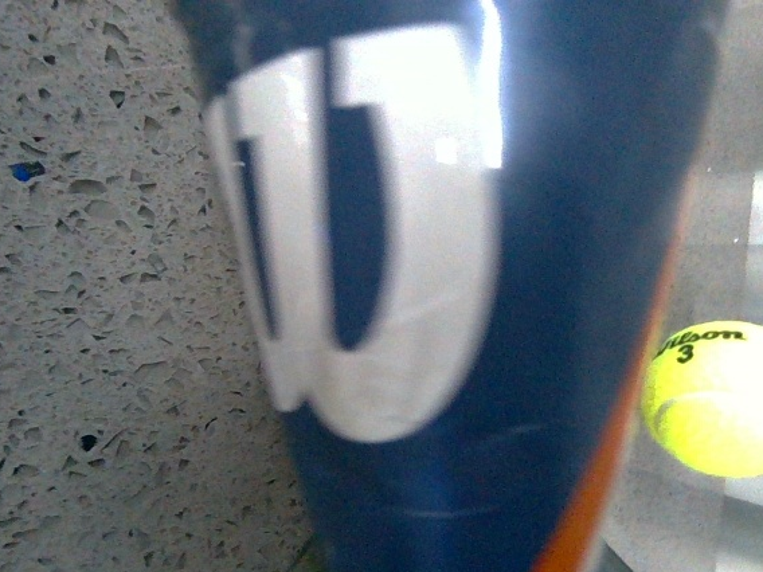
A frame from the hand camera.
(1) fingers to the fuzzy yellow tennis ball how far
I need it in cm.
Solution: 17.1 centimeters
